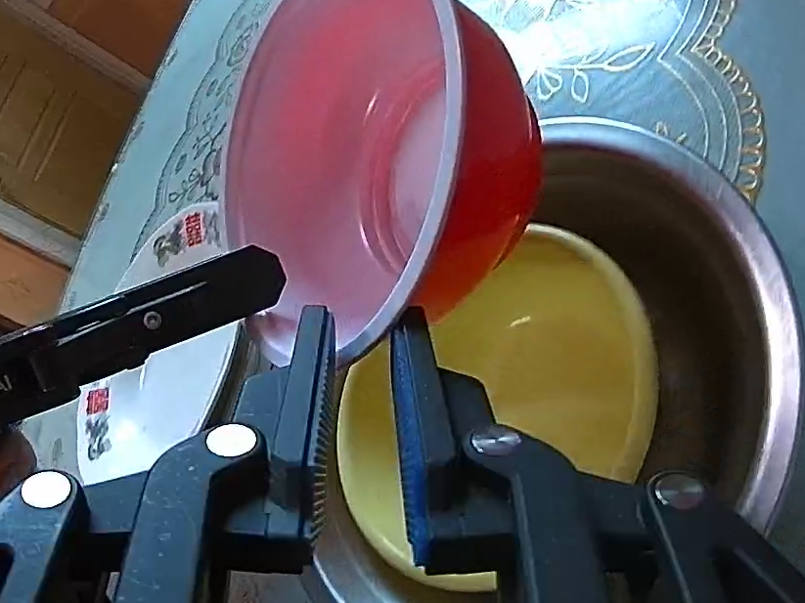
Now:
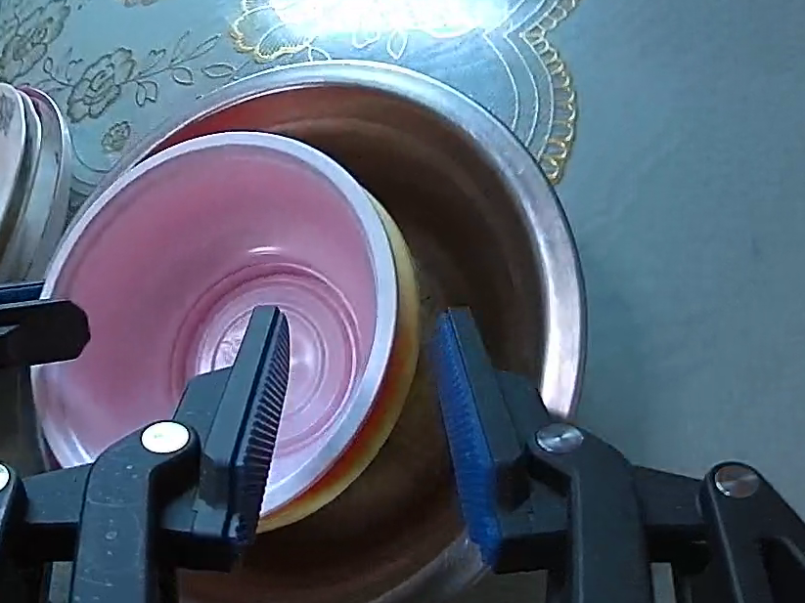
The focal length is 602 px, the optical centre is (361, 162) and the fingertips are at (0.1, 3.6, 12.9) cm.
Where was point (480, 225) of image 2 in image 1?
[700, 260]
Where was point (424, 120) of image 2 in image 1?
[620, 165]
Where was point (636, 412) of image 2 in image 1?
out of view
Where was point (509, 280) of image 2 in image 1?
[723, 308]
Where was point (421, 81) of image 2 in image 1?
[607, 127]
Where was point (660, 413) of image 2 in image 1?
out of view
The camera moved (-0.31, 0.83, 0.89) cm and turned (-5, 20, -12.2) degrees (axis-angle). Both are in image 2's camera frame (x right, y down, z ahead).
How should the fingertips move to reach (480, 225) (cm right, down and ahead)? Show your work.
Match in image 1: (700, 260)
Lens distortion: too large to triangulate
Depth: about 16.1 cm
Right of the camera = (x - centre x) * depth / focal length = (480 - 361) * 16.1 / 602 = 3.2 cm
Down from the camera = (y - centre y) * depth / focal length = (225 - 162) * 16.1 / 602 = 1.7 cm
Offset = (right, down, depth) - fingertips = (3.2, 1.7, 16.1) - (0.1, 3.6, 12.9) = (3.1, -1.9, 3.2) cm
Between the fingers? no
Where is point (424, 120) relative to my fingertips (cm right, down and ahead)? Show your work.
Match in image 1: (620, 165)
Lens distortion: too large to triangulate
Depth: about 17.1 cm
Right of the camera = (x - centre x) * depth / focal length = (424 - 361) * 17.1 / 602 = 1.8 cm
Down from the camera = (y - centre y) * depth / focal length = (120 - 162) * 17.1 / 602 = -1.2 cm
Offset = (right, down, depth) - fingertips = (1.8, -1.2, 17.1) - (0.1, 3.6, 12.9) = (1.7, -4.8, 4.2) cm
Between the fingers? no
